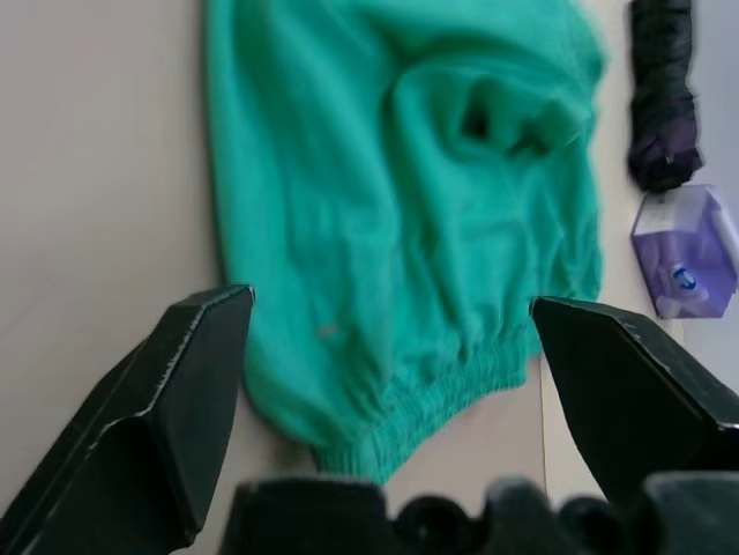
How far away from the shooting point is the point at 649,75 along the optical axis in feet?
1.602

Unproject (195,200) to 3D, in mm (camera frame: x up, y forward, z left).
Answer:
(25, 149, 56)

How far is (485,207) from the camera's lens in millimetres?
230

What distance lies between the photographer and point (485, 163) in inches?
9.29

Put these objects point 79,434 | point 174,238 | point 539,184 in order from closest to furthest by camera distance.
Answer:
point 79,434 < point 174,238 < point 539,184

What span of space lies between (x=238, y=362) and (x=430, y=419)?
129 mm

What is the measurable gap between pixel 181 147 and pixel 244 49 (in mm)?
40

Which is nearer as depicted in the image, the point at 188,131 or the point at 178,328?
the point at 178,328

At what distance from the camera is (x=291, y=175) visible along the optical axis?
6.27 inches

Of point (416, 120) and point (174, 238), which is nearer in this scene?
point (174, 238)

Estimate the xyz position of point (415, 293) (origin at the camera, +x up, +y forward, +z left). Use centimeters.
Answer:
(-0.8, 19.9, -2.2)

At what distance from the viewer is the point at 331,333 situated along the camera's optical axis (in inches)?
6.43

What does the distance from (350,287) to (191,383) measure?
101mm

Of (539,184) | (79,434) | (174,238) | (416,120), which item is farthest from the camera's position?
(539,184)

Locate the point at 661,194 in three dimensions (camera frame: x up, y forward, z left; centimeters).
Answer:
(8.8, 49.8, -32.7)

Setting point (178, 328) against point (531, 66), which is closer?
point (178, 328)

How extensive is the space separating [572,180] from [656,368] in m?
0.252

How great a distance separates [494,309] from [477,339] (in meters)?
0.018

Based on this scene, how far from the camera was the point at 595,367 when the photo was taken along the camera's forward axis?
77 mm

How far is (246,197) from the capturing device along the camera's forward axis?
0.150m

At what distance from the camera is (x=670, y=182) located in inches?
18.63

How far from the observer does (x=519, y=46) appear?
20.7 centimetres

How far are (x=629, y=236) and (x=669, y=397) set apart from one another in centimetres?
47.8
